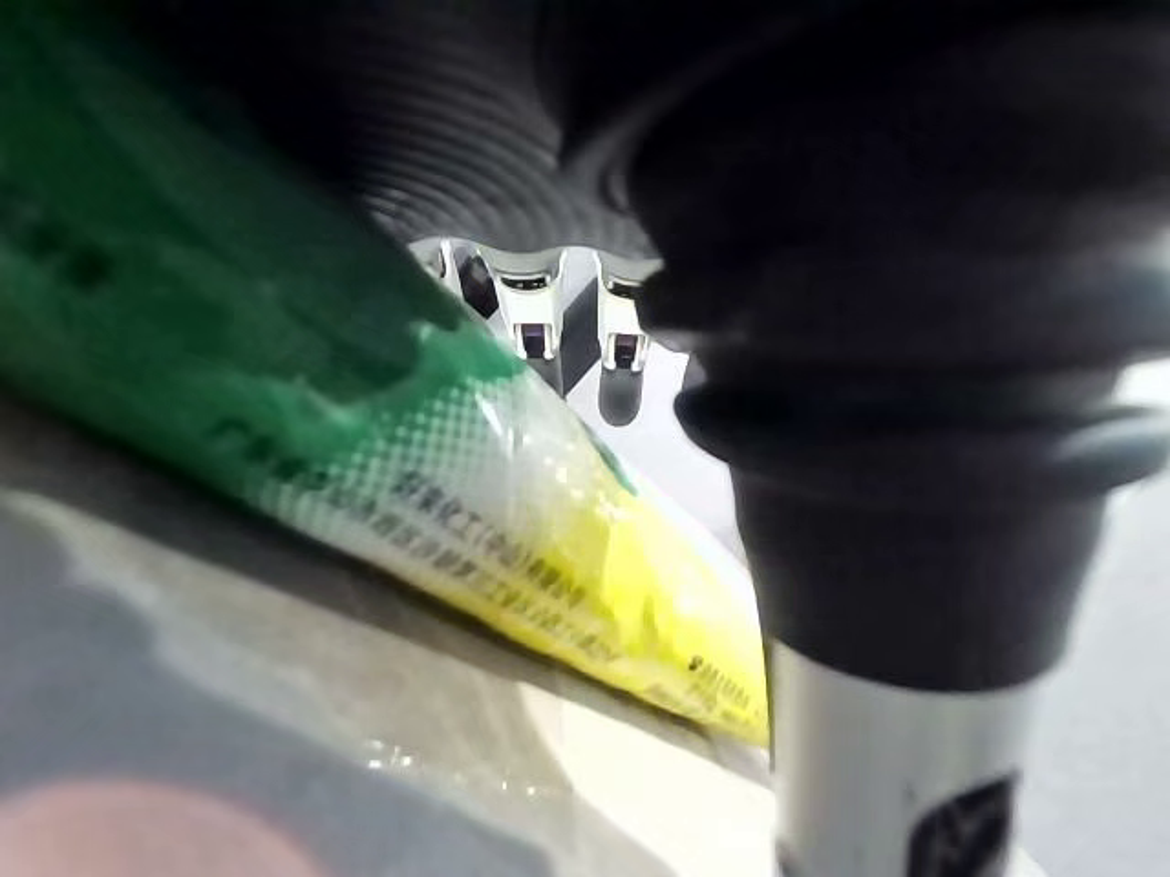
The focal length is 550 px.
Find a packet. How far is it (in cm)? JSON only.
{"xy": [547, 532], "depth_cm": 8.8}
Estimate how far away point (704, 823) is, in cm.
10.7
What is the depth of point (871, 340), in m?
0.05
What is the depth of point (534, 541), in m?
0.09
